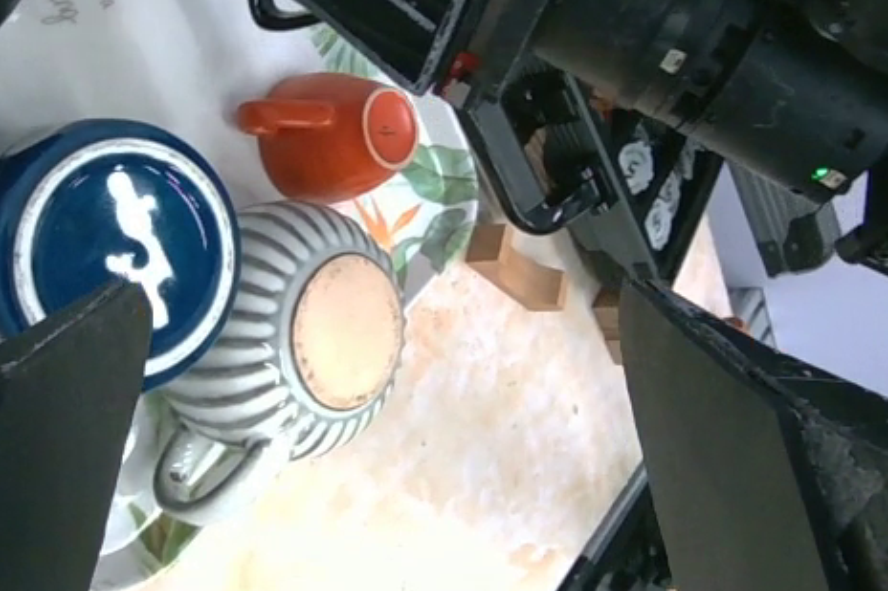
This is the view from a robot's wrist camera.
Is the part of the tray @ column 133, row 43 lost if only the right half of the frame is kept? yes
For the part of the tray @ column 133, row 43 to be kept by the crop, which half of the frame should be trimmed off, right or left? right
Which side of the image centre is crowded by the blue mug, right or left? left
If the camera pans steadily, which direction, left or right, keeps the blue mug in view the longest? left
